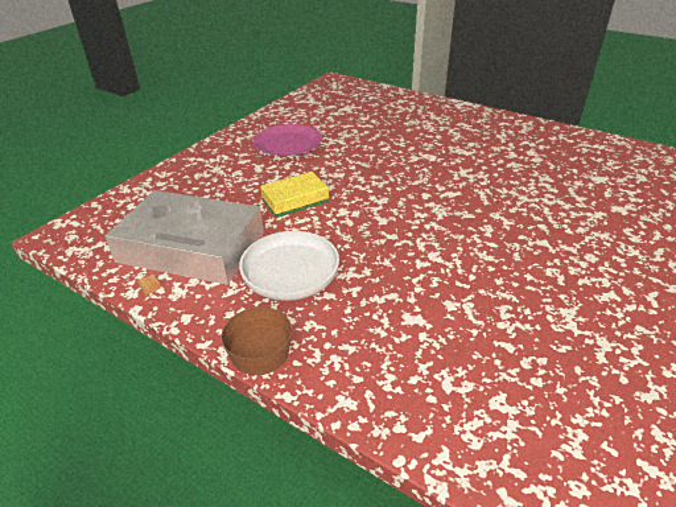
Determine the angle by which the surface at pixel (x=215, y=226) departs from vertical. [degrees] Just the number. 90
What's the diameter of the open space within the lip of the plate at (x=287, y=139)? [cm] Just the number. 12.6
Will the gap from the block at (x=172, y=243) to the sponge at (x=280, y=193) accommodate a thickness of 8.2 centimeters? No
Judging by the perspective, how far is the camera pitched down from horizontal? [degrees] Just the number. 39
